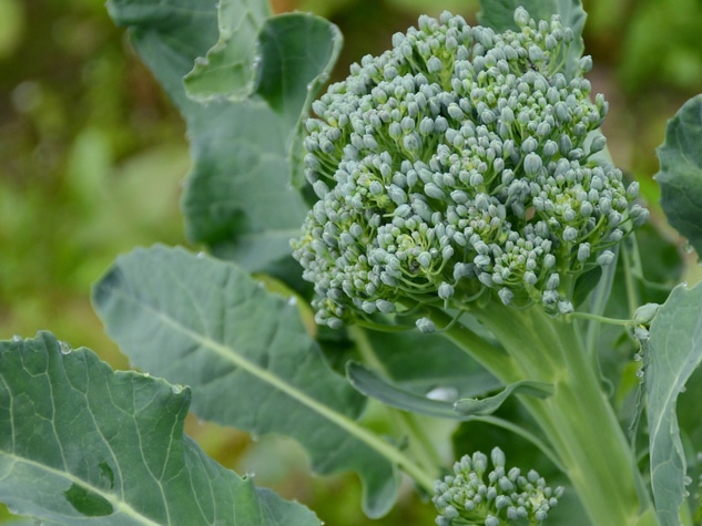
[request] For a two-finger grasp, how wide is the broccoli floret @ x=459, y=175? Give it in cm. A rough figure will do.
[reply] 8
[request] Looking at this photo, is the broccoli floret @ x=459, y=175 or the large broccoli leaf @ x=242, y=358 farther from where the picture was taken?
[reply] large broccoli leaf
